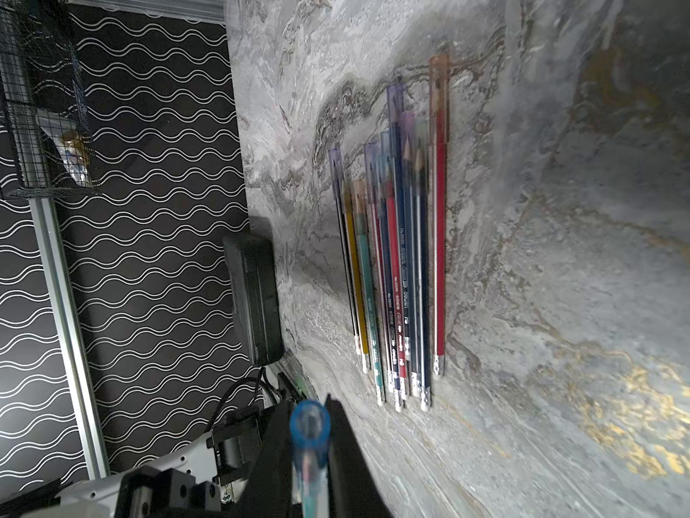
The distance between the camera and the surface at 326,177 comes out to 31.7 cm.
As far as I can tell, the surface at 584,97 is 12.8 cm from the camera.
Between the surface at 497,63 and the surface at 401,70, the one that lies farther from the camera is the surface at 401,70.
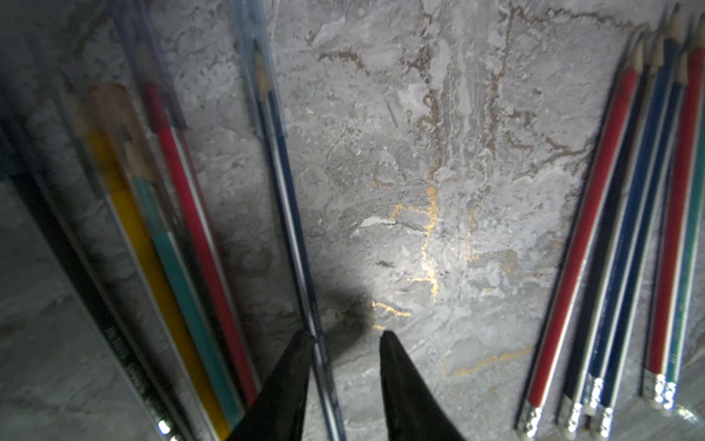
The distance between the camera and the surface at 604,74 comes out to 11.2 cm.
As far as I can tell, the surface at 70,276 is 8.2 cm from the camera.
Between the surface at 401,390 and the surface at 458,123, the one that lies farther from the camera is the surface at 458,123.
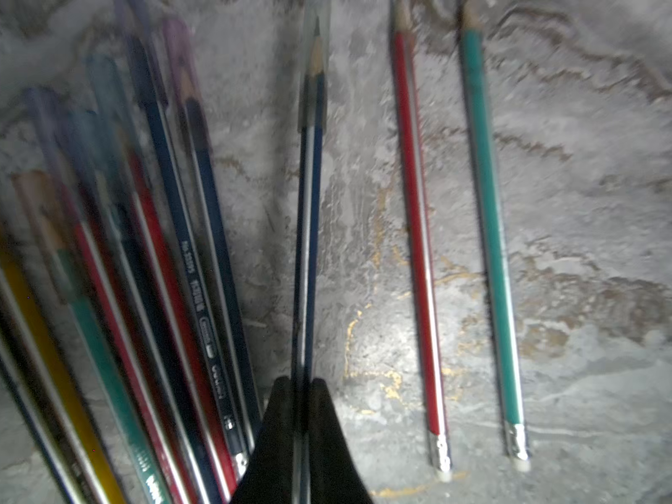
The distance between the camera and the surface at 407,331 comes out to 12.4 cm.
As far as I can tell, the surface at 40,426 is 9.7 cm from the camera.
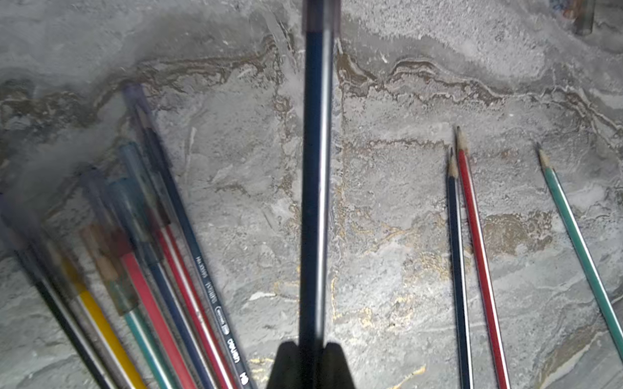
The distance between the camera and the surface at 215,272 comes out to 19.7 cm.
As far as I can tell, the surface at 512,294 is 23.8 cm from the camera.
